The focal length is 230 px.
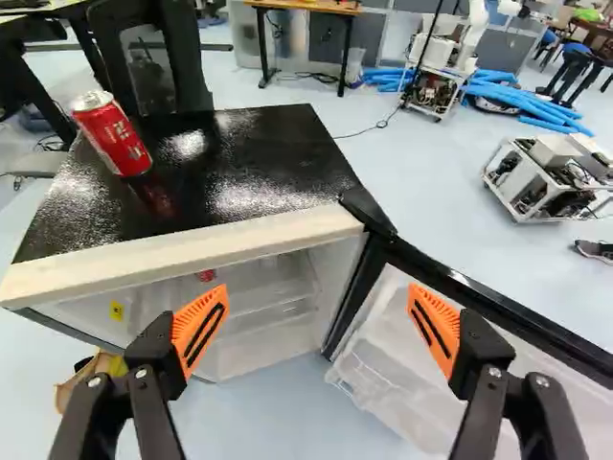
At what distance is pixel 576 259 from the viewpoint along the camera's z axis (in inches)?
52.92

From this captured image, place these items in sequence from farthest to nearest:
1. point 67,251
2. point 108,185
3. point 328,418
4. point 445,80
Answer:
1. point 445,80
2. point 328,418
3. point 108,185
4. point 67,251

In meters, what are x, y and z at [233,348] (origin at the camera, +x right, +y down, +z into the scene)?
(-0.291, 0.371, 0.805)

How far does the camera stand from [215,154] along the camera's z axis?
0.408 metres

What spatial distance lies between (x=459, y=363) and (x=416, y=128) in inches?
99.43

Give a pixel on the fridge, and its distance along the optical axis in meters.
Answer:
(258,149), 0.424 meters

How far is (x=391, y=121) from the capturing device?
225.5 centimetres

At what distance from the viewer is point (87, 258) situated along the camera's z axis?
26.5 cm

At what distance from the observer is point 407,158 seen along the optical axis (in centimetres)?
186.6

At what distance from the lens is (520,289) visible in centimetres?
120.0

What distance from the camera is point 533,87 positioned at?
2.886 metres

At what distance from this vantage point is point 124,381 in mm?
105

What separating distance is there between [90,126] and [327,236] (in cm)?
33.2

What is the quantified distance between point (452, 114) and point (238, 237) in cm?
298.5

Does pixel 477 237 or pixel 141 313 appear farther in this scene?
pixel 477 237

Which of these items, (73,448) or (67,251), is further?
(67,251)

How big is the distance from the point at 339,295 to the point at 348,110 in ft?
7.786

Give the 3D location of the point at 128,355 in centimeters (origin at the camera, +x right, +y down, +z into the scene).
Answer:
(-8.6, 5.2, 10.4)
